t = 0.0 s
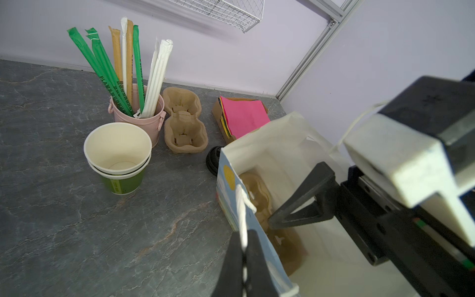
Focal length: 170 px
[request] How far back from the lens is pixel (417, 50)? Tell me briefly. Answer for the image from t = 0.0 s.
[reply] It's 50.3 cm away.
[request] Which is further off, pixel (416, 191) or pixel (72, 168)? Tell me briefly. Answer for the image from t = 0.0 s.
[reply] Pixel (72, 168) is the more distant one.
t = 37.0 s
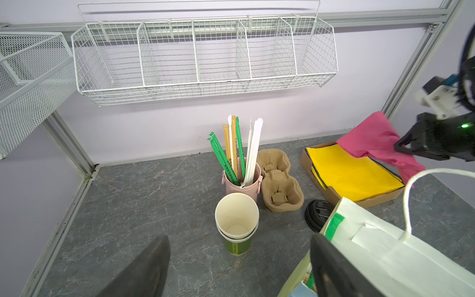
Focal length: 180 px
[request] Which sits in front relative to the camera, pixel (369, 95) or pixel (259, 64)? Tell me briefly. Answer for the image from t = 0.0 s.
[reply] pixel (369, 95)
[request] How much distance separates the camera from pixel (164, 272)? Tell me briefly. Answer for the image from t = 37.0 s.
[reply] 9.1 cm.
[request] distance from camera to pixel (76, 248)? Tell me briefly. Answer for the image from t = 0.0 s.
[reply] 27.4 cm or so.
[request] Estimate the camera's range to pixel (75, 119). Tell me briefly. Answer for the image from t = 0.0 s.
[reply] It's roughly 37.7 cm from the lens.
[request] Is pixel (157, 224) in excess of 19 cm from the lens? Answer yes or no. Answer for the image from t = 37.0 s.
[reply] yes
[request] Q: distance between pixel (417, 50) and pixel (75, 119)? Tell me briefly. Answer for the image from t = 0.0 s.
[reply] Estimated: 94.2 cm.
